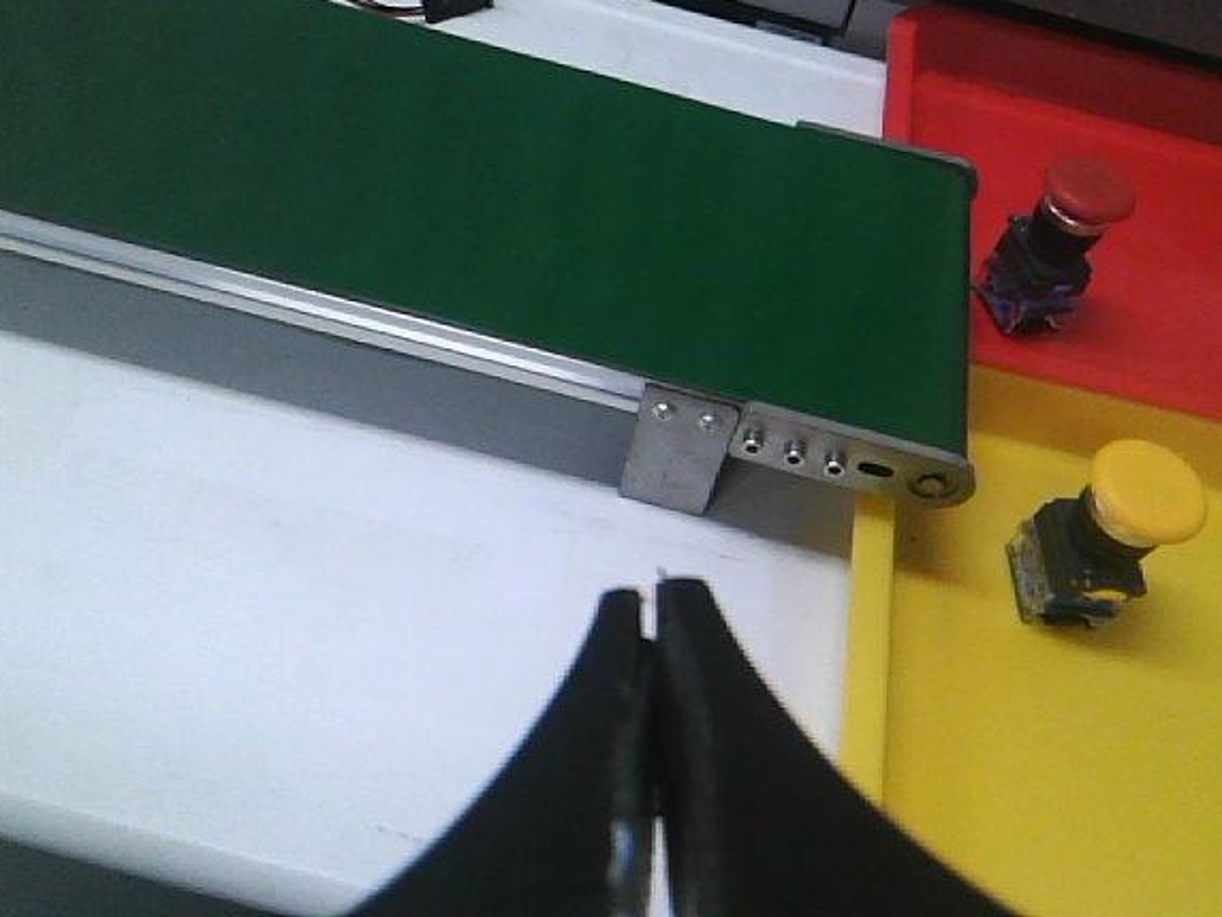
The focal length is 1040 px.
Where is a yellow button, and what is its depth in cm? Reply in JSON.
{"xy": [1148, 490], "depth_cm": 33.8}
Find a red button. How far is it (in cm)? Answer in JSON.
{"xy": [1086, 189], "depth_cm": 42.5}
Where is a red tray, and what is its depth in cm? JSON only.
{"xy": [1203, 317], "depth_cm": 50.0}
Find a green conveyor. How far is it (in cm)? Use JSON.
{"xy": [221, 135], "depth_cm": 38.3}
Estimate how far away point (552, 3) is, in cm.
58.4
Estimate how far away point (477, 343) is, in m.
0.350
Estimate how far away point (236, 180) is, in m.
0.371
